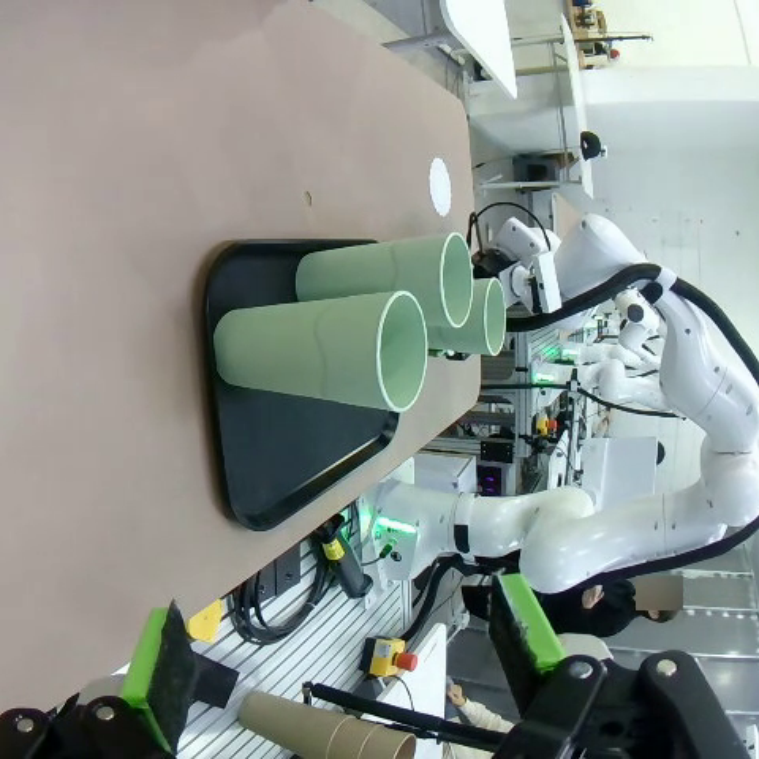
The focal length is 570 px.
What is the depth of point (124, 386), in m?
0.383
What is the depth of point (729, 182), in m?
3.967
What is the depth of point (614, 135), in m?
3.958
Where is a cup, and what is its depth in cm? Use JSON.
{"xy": [430, 268], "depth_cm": 47.1}
